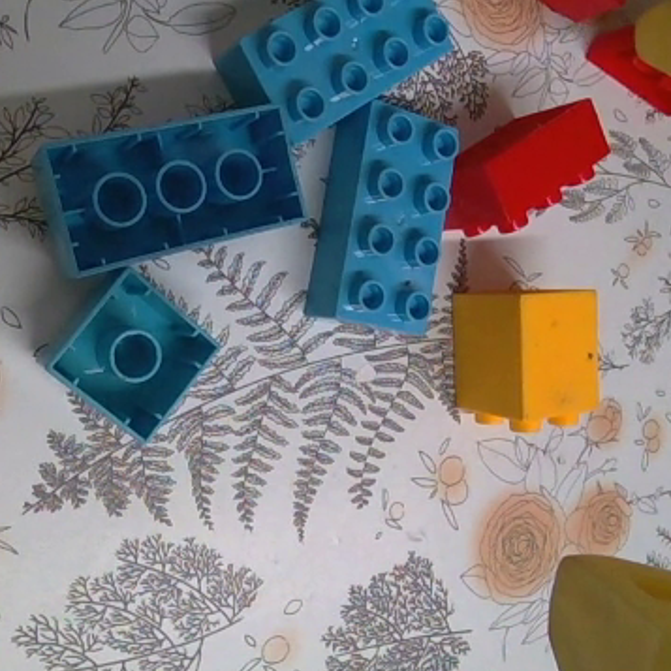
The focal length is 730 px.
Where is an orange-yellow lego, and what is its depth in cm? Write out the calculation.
Position in the image: (525, 343)
Opposite edges: (454, 363), (595, 359)
Size in pixels = √((595 − 454)² + (363 − 359)²) = 141 px
Actual size ≈ 4.3 cm
Distance = focal length × actual size / size in pixels = 730 × 4.3 / 141 = 22.3 cm
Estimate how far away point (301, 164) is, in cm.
22.0
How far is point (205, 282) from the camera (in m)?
0.209
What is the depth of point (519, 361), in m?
0.219
